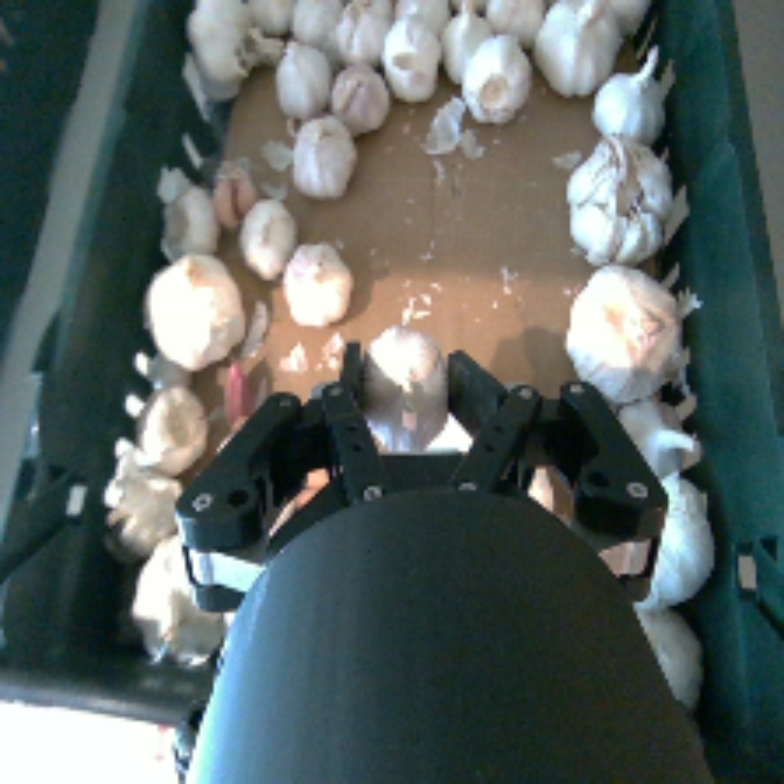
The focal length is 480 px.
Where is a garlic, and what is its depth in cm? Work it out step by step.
Location: (316, 285)
Edges: (285, 287), (351, 287)
Size in pixels = 351 - 285 = 66 px
Actual size ≈ 3.9 cm
Distance = focal length * actual size / size in pixels = 480 * 3.9 / 66 = 28.4 cm
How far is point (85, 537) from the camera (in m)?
0.255
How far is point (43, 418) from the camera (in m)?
0.229
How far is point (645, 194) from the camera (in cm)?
26.4
